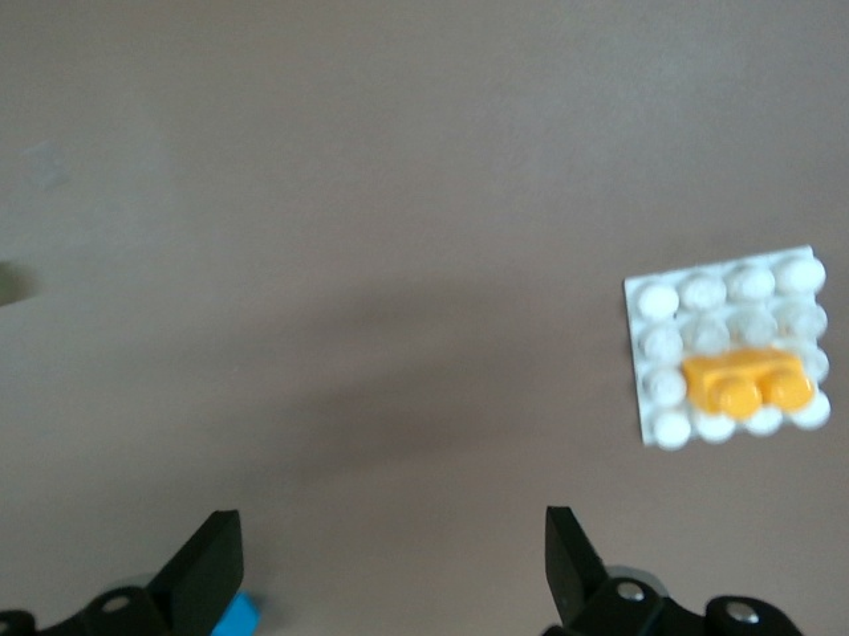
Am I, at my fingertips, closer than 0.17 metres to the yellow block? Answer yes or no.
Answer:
no
